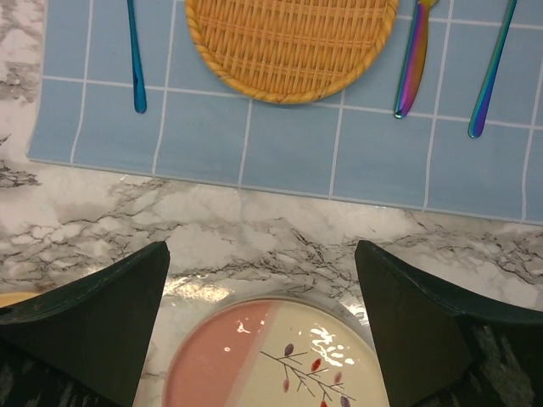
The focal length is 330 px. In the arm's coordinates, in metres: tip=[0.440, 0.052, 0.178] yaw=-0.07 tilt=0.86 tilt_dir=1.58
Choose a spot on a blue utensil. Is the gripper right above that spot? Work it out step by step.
Blue utensil: pixel (140, 99)
Going straight down, the gripper lands at: (284, 223)
Error right in the picture ≈ -0.135 m
Error up in the picture ≈ 0.119 m
Picture right, in the arm's axes = (cos(yaw), sin(yaw)) = (cos(-0.07), sin(-0.07)) = (0.998, -0.070)
Picture up, in the arm's axes = (-sin(yaw), cos(yaw)) = (0.070, 0.998)
Move = error right × picture right + error up × picture up = -0.135 × (0.998, -0.070) + 0.119 × (0.070, 0.998) = (-0.126, 0.128) m
New position = tip + move = (0.440, 0.052) + (-0.126, 0.128) = (0.314, 0.180) m
Distance to move = √((-0.126)² + 0.128²) = 0.180 m
Lined up (within 0.02 m)? 0.180 ≥ 0.02, so no
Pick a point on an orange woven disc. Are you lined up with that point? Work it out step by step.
Orange woven disc: pixel (282, 51)
Going straight down, the gripper lands at: (284, 223)
Error right in the picture ≈ 0.001 m
Error up in the picture ≈ 0.151 m
Picture right, in the arm's axes = (cos(yaw), sin(yaw)) = (cos(-0.07), sin(-0.07)) = (0.998, -0.070)
Picture up, in the arm's axes = (-sin(yaw), cos(yaw)) = (0.070, 0.998)
Move = error right × picture right + error up × picture up = 0.001 × (0.998, -0.070) + 0.151 × (0.070, 0.998) = (0.012, 0.151) m
New position = tip + move = (0.440, 0.052) + (0.012, 0.151) = (0.452, 0.203) m
Distance to move = √(0.012² + 0.151²) = 0.151 m
Lined up (within 0.02 m)? 0.151 ≥ 0.02, so no
